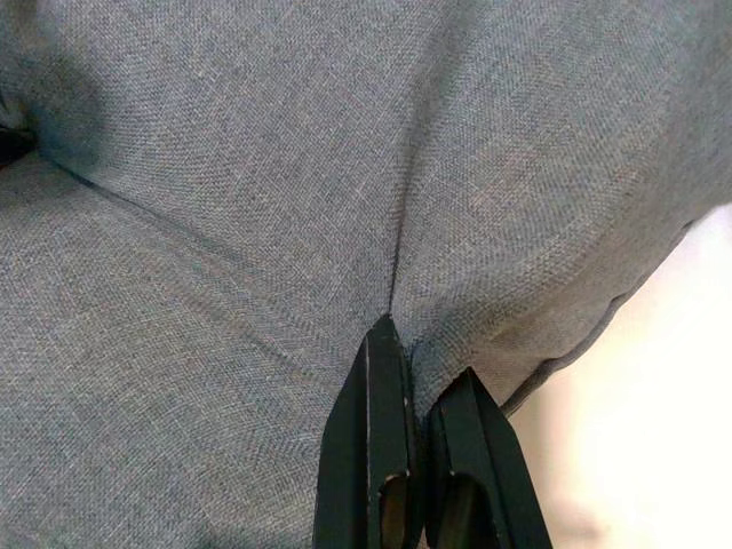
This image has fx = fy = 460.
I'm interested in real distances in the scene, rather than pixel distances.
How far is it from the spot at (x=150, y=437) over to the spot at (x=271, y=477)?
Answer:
The distance is about 2.6 cm.
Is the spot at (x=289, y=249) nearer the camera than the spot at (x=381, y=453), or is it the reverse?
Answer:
The closer one is the spot at (x=381, y=453).
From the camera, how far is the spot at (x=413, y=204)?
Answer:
I'd estimate 10.0 cm.
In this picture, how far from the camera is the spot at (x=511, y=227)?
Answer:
It's roughly 8.3 cm from the lens.
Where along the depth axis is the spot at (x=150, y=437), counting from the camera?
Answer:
Roughly 9.4 cm.
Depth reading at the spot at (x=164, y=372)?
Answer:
It's about 10.0 cm away.
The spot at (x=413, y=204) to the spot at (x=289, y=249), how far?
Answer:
Close to 3.2 cm.
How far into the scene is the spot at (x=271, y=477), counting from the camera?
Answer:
Somewhere near 9.5 cm.
